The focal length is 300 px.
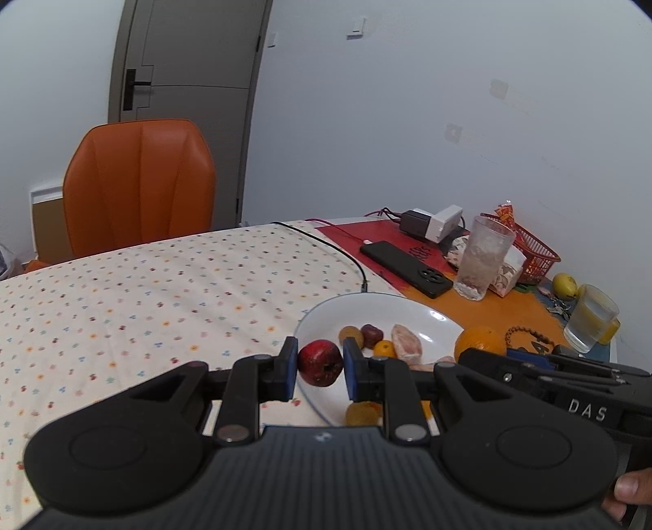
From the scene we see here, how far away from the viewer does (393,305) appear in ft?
1.155

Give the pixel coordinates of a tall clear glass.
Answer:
(481, 258)

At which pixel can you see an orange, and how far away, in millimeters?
(480,344), 172 millimeters

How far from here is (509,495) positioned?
0.035 m

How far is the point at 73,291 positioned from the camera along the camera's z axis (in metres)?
0.302

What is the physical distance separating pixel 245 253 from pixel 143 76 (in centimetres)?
152.2

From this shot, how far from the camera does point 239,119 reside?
1.691 m

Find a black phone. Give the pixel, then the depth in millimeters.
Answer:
[408, 267], 501 millimeters

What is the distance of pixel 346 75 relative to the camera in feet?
3.436

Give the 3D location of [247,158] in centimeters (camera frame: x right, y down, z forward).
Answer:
(-48.9, -74.2, 184.3)

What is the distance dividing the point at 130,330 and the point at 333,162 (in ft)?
3.662

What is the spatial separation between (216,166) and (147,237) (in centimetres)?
107.4

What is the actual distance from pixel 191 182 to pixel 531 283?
93.9 centimetres

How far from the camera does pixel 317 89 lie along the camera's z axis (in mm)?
1201

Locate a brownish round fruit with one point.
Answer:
(351, 333)

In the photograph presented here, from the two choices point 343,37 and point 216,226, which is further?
point 216,226

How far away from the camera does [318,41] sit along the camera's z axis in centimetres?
111.4

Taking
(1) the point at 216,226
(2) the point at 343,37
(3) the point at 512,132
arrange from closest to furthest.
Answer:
(3) the point at 512,132, (2) the point at 343,37, (1) the point at 216,226

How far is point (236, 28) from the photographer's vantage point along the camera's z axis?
4.320 ft

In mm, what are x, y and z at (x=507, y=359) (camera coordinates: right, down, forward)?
(107, 50, 147)

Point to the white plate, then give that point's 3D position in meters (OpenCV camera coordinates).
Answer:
(326,312), at (0.004, 0.042, 0.318)

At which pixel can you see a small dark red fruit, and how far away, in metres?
[320, 362], 0.132 metres

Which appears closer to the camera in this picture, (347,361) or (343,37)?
(347,361)
